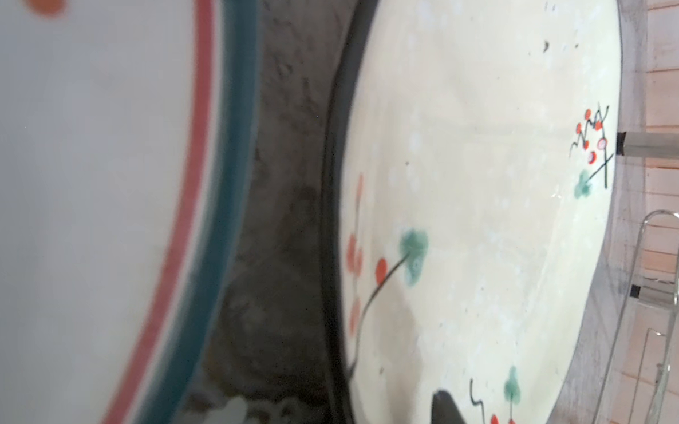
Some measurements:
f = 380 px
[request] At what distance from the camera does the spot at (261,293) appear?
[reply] about 78 mm
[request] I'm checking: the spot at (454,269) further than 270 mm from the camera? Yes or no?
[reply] no
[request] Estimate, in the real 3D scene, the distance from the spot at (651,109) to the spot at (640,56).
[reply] about 102 mm
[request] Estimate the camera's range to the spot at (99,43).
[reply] about 43 mm
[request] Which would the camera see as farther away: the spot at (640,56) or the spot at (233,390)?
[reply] the spot at (640,56)
